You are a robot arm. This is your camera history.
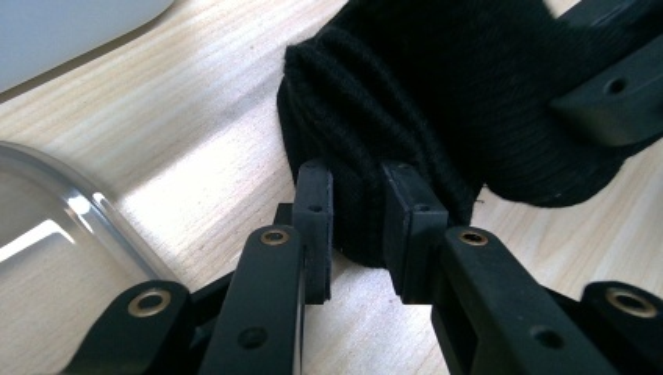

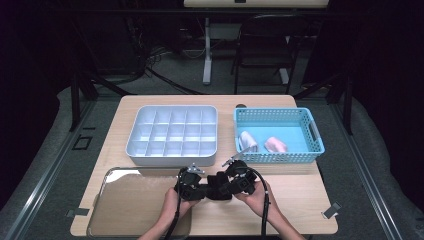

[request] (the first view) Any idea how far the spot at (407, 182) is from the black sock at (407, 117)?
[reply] About 1.8 cm.
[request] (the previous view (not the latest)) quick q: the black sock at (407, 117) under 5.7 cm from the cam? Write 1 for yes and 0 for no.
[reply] 0
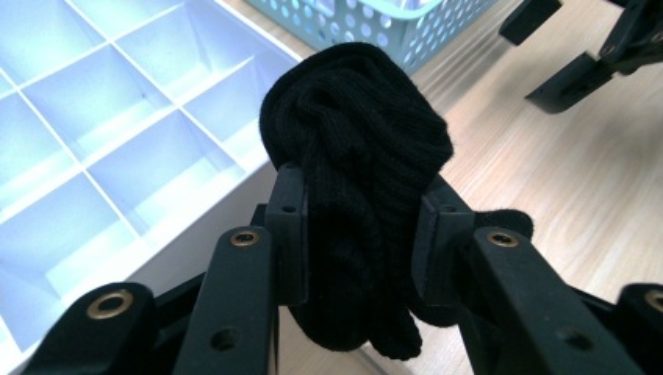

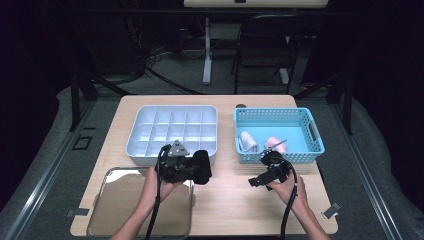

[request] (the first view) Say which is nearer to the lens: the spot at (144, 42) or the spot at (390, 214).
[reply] Closer: the spot at (390, 214)
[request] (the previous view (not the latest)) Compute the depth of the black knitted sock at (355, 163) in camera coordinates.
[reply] Around 8.5 cm.
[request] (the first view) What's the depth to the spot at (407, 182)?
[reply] 7.9 cm from the camera.
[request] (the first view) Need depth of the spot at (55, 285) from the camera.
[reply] I'd estimate 8.9 cm.
